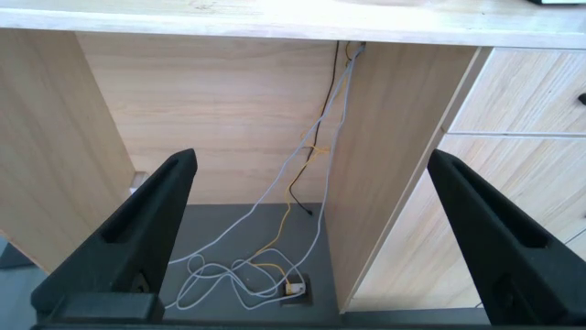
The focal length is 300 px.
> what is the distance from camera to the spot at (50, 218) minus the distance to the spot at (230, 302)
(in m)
-0.375 m.
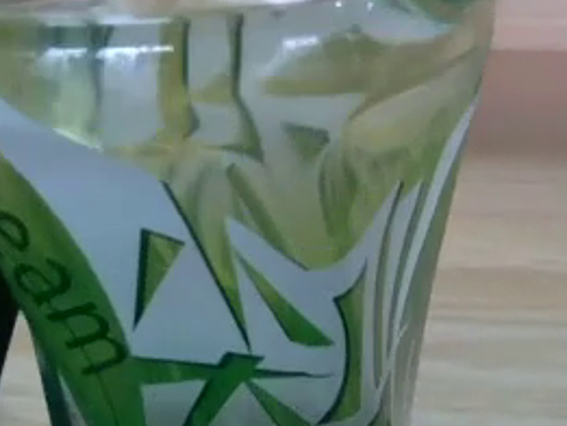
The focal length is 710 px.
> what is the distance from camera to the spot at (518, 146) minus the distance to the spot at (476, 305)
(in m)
0.087 m.
